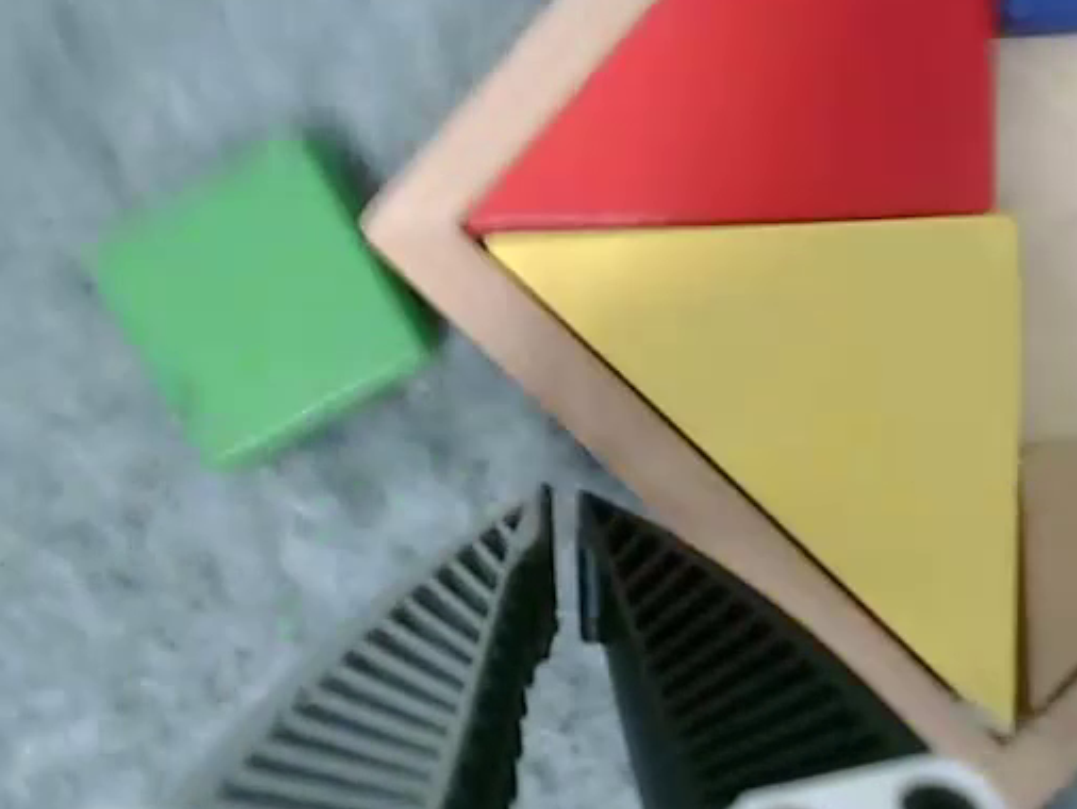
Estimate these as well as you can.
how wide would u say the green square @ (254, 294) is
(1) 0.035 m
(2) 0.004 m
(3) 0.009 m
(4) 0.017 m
1
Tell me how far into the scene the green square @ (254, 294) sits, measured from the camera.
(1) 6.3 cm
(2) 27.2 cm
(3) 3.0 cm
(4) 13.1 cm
4
